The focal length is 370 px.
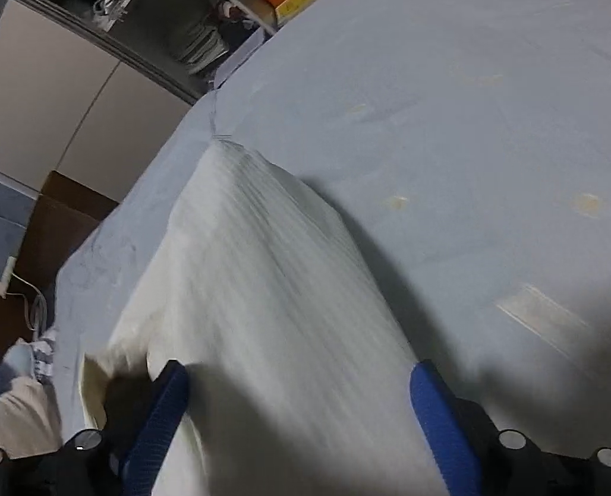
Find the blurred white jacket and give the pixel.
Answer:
(280, 315)

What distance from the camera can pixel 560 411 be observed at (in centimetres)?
11.1

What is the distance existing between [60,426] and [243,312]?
881 millimetres

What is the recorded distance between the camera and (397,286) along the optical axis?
0.642 feet

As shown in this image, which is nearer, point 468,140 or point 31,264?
point 468,140

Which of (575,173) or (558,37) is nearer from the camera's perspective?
(575,173)

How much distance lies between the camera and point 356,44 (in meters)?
0.32

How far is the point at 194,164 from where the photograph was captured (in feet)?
1.66

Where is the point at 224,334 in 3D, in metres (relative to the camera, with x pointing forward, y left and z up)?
(0.139, 0.032, -0.034)

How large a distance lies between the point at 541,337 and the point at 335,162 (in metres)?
0.20

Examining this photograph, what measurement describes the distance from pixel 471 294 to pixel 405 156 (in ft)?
0.35

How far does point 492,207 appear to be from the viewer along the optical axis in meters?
0.17

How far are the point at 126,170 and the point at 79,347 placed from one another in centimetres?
89.5

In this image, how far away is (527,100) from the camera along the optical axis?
0.17 m

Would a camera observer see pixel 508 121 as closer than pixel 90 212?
Yes

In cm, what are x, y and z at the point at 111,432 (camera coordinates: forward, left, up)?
(7.2, 4.8, -4.4)

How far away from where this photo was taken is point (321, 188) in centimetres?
28.2

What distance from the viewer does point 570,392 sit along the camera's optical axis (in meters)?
0.11
